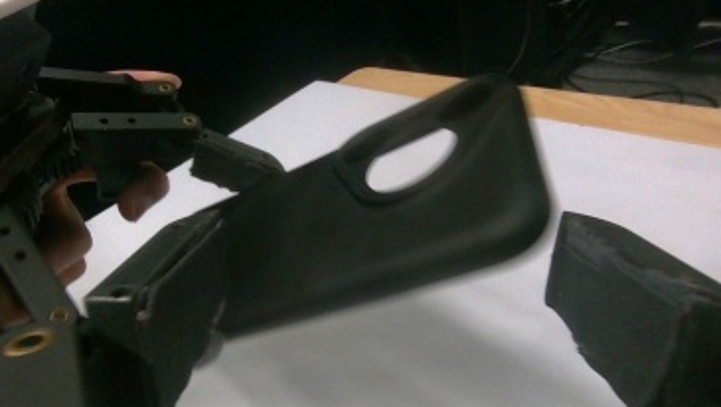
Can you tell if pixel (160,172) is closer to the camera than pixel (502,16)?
Yep
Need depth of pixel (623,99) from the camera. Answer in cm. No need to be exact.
47
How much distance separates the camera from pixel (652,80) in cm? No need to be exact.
159
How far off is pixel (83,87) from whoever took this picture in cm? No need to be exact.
17
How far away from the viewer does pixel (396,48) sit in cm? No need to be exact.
157
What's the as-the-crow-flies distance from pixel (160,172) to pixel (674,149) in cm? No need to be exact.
38
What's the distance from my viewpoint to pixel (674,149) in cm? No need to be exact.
36
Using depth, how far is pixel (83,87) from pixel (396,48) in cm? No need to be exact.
151
